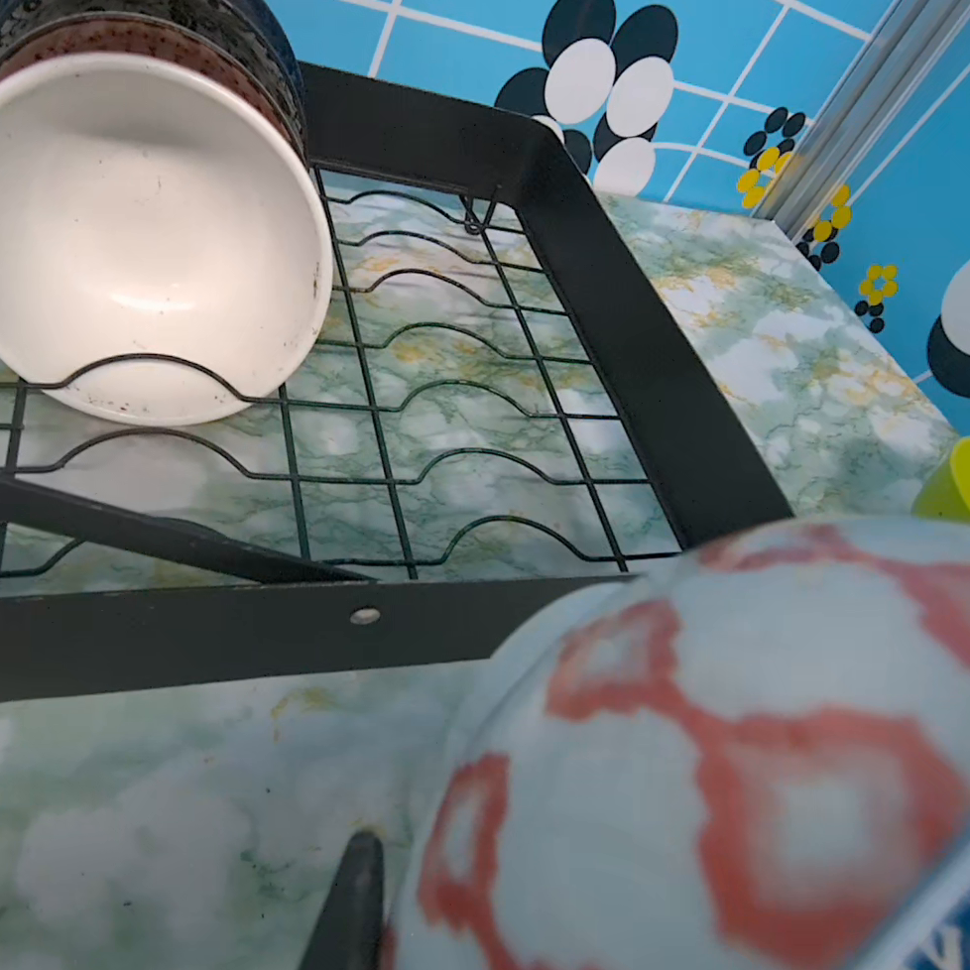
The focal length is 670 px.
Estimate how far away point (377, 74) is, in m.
0.448
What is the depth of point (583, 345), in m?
0.346
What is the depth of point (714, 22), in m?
0.487
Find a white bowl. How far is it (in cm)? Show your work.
Position in the image: (124, 211)
Endpoints: (125, 353), (144, 56)
Size in the image = √((144 − 125)² + (353 − 56)²) = 298 px
Actual size ≈ 10.2 cm
Distance = focal length × actual size ÷ size in the image = 670 × 10.2 ÷ 298 = 22.9 cm
